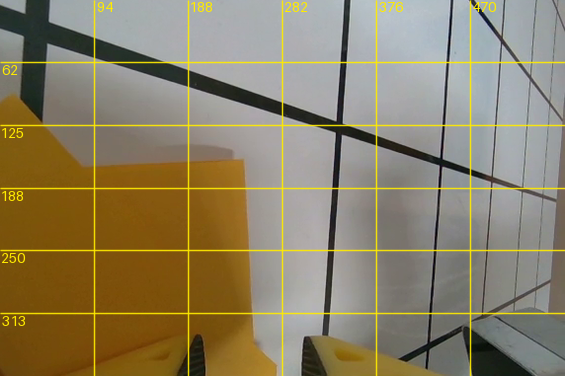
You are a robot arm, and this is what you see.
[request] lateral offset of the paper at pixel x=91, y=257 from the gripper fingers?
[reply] 32 mm to the left
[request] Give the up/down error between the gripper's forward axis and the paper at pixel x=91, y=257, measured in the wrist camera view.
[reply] 30 mm up
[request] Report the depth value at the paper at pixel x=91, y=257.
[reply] roughly 77 mm
